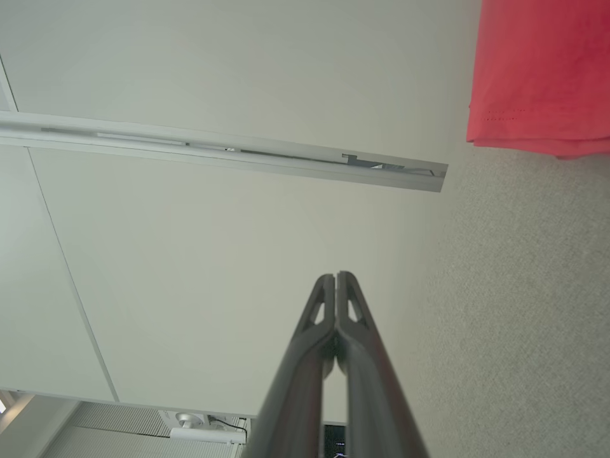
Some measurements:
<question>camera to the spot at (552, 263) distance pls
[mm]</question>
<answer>184 mm.</answer>
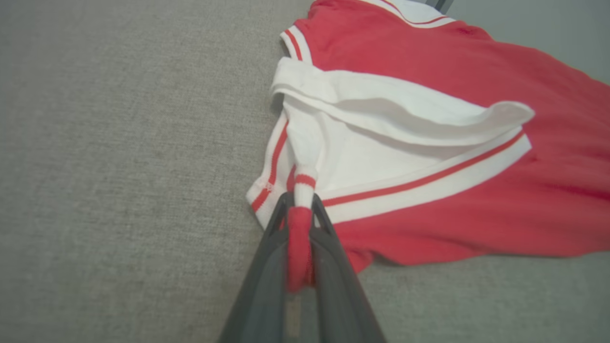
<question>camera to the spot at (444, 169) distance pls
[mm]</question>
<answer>127 mm.</answer>
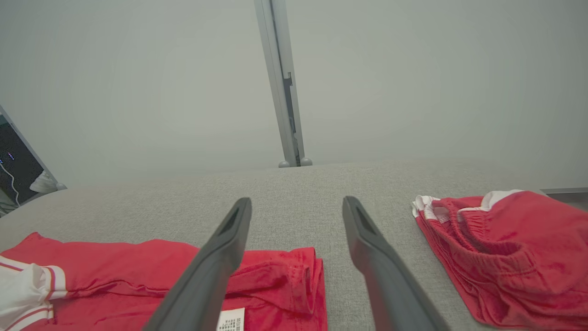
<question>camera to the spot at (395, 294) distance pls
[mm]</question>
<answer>63 mm.</answer>
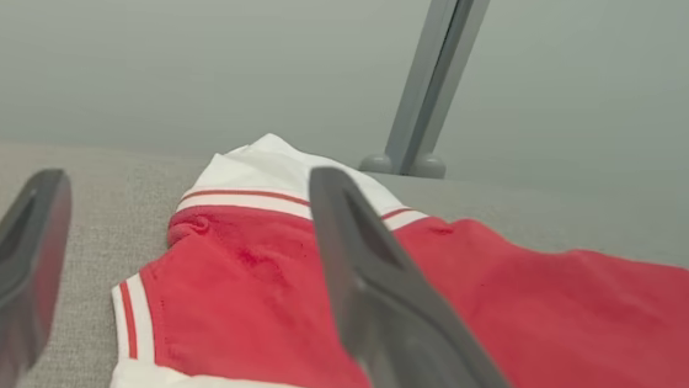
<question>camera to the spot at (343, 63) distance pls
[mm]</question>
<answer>704 mm.</answer>
